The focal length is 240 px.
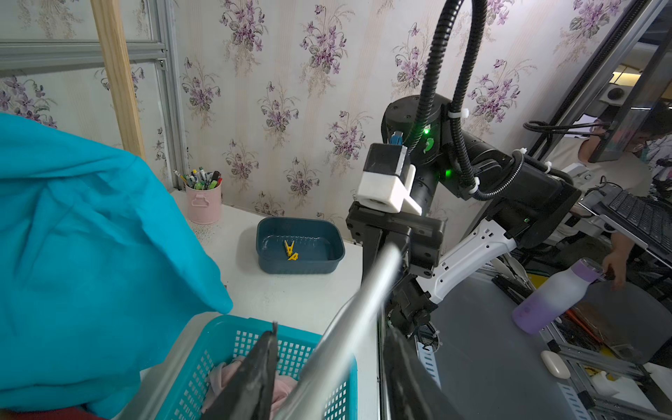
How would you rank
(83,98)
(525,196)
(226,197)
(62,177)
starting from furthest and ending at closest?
(226,197) → (83,98) → (525,196) → (62,177)

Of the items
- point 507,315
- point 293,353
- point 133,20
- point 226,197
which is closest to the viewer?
point 293,353

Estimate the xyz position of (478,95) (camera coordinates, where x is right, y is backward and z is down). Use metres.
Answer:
(0.380, -0.608, -0.270)

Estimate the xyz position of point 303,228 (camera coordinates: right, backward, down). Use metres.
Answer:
(-0.089, -0.740, 0.061)

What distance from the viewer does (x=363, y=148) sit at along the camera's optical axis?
2.366 feet

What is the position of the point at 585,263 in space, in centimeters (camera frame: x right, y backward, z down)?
(62.3, -57.7, 12.8)

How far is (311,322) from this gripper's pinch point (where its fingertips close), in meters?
0.51

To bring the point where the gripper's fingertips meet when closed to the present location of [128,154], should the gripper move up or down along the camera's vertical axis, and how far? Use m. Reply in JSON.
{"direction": "up", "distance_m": 0.082}

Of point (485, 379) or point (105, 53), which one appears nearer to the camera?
point (105, 53)

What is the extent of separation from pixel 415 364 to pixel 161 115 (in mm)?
882

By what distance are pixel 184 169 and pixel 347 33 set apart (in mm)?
664

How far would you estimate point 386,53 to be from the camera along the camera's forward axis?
0.59 metres

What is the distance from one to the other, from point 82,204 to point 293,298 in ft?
1.65

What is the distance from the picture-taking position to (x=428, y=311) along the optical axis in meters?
0.50

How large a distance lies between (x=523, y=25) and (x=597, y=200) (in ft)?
1.28

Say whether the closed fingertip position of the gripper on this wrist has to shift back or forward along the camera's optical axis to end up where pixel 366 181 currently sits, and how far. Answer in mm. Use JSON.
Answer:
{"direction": "forward", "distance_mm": 94}

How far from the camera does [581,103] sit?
550mm

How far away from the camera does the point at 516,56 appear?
1.825 ft

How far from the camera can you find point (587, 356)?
2.154ft

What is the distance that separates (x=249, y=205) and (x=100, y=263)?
2.427 ft

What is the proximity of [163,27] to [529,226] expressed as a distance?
0.93 metres

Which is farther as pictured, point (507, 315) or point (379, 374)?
point (507, 315)

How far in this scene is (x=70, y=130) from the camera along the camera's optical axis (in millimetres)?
488

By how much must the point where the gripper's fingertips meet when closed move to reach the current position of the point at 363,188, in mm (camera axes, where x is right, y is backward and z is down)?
(25, -95, -65)

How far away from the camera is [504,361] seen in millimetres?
600

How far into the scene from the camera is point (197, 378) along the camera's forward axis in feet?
1.17

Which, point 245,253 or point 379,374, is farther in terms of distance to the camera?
point 245,253
